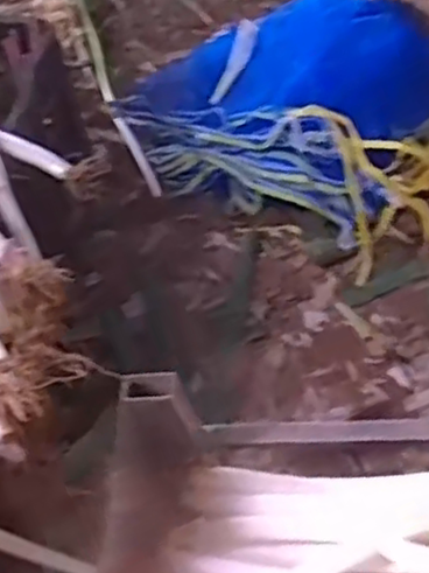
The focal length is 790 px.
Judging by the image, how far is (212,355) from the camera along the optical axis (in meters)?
0.985

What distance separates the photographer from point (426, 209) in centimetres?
103.1

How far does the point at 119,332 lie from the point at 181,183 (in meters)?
0.249

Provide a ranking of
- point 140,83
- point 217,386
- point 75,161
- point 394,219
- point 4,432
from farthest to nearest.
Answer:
point 140,83 → point 394,219 → point 217,386 → point 75,161 → point 4,432

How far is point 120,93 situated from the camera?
1278 mm

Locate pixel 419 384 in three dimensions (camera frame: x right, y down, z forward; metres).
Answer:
(0.246, 0.117, 0.954)

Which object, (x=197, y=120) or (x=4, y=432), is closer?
(x=4, y=432)

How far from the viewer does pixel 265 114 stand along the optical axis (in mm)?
1089

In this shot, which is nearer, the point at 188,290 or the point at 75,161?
the point at 75,161

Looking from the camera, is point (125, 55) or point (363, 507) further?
point (125, 55)

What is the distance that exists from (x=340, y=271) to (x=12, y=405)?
21.55 inches

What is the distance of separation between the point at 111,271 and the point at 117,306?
0.066 m

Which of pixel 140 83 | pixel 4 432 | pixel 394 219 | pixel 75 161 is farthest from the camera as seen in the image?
pixel 140 83

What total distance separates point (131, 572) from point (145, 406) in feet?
0.413

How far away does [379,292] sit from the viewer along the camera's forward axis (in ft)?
3.455

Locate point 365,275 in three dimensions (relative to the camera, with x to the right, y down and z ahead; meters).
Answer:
(0.202, -0.015, 1.057)

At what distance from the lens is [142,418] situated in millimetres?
626

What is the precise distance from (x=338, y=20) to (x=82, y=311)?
55.8cm

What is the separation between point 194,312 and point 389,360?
25.1 centimetres

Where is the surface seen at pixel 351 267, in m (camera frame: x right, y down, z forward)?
(0.184, -0.026, 1.059)

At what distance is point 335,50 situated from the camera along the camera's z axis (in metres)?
1.088

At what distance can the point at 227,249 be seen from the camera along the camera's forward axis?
1082mm

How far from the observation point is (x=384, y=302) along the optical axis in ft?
3.442
